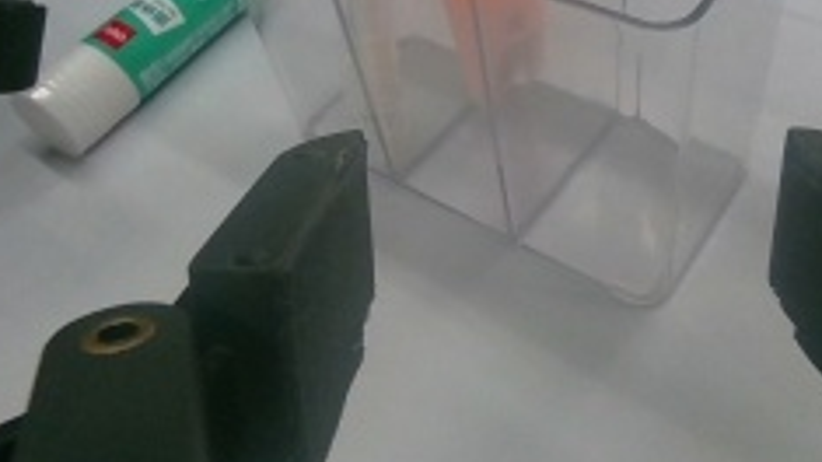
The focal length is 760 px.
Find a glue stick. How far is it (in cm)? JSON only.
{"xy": [131, 54], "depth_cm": 24.2}
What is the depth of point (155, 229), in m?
0.219
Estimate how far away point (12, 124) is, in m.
0.255
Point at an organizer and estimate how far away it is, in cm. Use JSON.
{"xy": [550, 78], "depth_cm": 14.6}
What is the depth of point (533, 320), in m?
0.190
